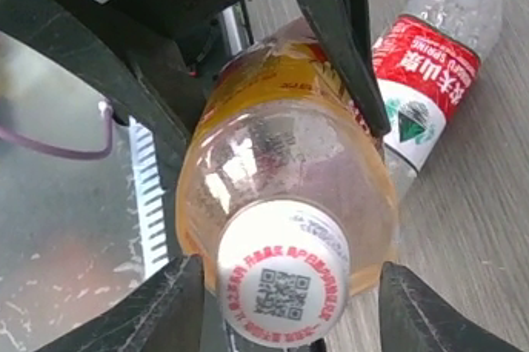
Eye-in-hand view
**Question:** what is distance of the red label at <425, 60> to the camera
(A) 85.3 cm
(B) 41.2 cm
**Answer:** (B) 41.2 cm

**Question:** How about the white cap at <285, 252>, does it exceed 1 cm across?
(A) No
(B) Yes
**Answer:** (B) Yes

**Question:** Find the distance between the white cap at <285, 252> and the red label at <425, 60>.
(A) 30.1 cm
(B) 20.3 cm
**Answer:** (A) 30.1 cm

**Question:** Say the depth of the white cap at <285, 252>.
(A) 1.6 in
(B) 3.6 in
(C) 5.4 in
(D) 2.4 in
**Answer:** (C) 5.4 in

